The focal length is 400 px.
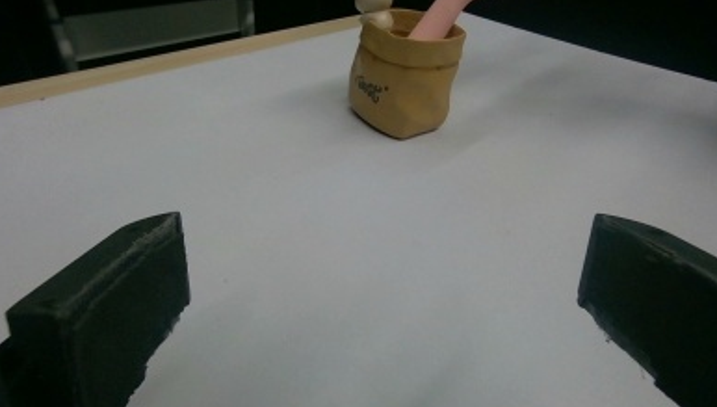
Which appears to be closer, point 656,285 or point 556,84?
point 656,285

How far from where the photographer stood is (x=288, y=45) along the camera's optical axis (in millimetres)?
459

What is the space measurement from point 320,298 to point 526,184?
179 millimetres

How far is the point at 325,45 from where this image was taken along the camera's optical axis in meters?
0.471

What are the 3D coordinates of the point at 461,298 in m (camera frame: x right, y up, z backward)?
(0.052, -0.048, -0.205)

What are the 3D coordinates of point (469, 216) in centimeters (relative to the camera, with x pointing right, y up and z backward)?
(6.9, -0.8, -25.6)

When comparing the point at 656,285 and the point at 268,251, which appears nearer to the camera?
the point at 656,285

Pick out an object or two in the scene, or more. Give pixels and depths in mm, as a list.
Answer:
- brush handle (441, 13): 297 mm
- pouch (404, 69): 281 mm

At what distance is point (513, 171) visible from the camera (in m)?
0.303

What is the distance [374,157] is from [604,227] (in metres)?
0.225

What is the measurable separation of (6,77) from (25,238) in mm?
1274

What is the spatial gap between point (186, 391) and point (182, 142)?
0.186 metres

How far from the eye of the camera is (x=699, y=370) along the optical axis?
0.064 m

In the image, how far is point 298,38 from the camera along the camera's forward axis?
0.555 m

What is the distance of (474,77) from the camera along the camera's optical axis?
0.443 metres

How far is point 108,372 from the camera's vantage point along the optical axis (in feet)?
0.197

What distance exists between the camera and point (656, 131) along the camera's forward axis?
1.266 ft

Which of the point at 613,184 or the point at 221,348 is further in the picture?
the point at 613,184
